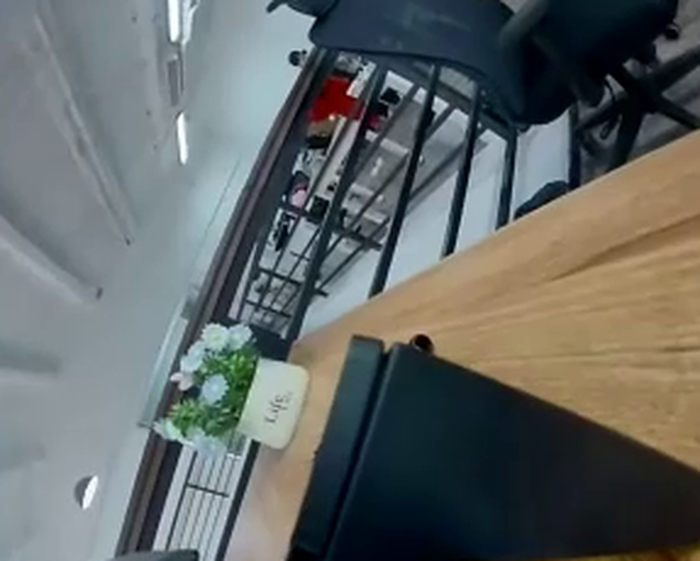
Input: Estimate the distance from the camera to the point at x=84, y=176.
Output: Around 399 cm.
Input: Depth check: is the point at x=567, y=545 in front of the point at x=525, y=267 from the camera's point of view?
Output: Yes.
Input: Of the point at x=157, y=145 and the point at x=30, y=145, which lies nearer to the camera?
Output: The point at x=30, y=145.
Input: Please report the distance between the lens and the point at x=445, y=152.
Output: Around 231 cm.
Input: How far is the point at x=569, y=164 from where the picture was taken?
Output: Around 131 cm.
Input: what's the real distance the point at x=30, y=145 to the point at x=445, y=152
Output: Around 364 cm.
